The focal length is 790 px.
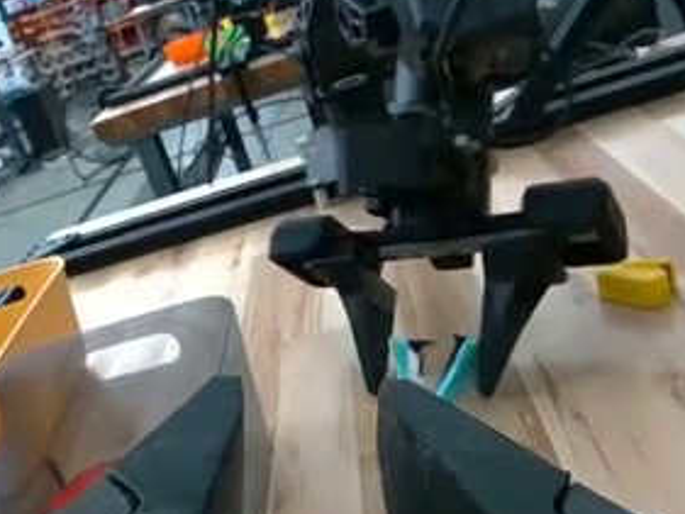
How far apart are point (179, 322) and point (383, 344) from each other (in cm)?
11.7

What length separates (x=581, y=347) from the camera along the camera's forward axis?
424mm

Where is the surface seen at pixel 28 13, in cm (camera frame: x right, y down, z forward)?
(-194.6, -151.0, 474.7)

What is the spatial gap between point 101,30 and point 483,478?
523.5 cm

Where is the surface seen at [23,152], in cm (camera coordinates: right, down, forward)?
(-212.3, -69.9, 506.9)

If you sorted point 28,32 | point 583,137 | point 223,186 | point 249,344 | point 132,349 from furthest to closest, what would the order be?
point 28,32 > point 223,186 > point 583,137 > point 249,344 > point 132,349

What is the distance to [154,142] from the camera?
1686mm

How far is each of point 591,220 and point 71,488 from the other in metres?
0.307

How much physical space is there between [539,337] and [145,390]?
222mm

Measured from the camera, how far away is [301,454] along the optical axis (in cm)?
40.7

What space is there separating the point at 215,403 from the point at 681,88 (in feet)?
2.450

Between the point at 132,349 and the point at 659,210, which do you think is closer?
the point at 132,349

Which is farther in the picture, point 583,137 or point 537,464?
point 583,137

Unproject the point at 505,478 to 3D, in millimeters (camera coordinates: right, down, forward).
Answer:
(15, 21, 76)

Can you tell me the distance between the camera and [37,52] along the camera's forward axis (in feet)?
15.811

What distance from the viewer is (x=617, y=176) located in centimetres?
61.4

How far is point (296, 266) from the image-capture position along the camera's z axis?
462 millimetres

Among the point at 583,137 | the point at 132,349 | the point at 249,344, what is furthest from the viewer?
the point at 583,137

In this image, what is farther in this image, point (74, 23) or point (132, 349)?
point (74, 23)

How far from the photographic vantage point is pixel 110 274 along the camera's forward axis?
76.4cm

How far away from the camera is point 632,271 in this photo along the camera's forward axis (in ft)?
1.464

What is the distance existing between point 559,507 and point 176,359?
374mm

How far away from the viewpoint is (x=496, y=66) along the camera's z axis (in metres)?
0.407
